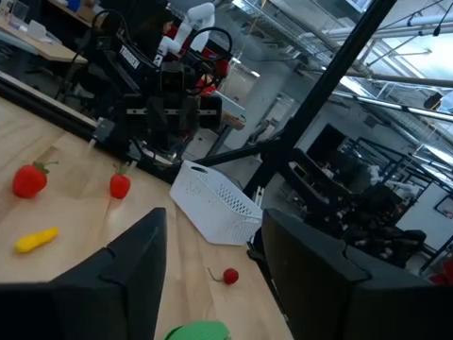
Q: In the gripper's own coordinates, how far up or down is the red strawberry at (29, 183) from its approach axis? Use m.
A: It's 0.097 m down in the gripper's frame.
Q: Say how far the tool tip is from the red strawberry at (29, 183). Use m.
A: About 0.373 m straight-line.
